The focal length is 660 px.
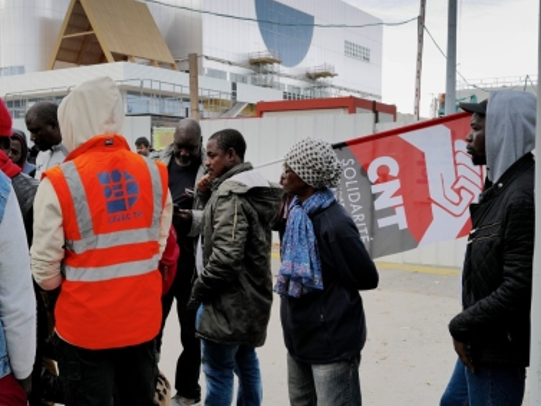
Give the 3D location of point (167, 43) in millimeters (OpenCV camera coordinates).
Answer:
(-7033, -10800, 44671)

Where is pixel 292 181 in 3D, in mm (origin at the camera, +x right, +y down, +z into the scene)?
(103, -104, 3229)

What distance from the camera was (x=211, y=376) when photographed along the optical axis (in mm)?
3644

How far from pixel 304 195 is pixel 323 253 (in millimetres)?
322

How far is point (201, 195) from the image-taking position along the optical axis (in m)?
4.31

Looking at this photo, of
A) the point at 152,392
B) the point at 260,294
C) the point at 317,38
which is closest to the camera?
the point at 152,392

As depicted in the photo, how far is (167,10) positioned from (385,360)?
41.9 meters

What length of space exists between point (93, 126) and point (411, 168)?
13.1ft

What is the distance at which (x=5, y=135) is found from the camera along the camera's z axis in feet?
10.0

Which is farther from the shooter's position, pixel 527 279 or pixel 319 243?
pixel 319 243

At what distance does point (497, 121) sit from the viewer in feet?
8.98

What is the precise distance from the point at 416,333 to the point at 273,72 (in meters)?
42.8

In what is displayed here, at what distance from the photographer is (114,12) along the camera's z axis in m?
38.5

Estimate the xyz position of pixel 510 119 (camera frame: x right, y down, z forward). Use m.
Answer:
(0.94, -0.33, 2.70)

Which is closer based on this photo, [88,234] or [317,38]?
[88,234]

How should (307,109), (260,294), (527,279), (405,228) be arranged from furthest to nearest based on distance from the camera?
(307,109) > (405,228) > (260,294) > (527,279)

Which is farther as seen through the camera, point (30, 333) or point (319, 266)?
point (319, 266)

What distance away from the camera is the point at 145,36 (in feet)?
132

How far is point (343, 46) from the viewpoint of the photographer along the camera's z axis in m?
59.7

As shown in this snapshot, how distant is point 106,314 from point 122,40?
123 ft

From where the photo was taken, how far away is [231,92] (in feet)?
133

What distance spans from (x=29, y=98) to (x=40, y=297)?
33.9 meters

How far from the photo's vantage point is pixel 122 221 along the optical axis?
2.68 meters
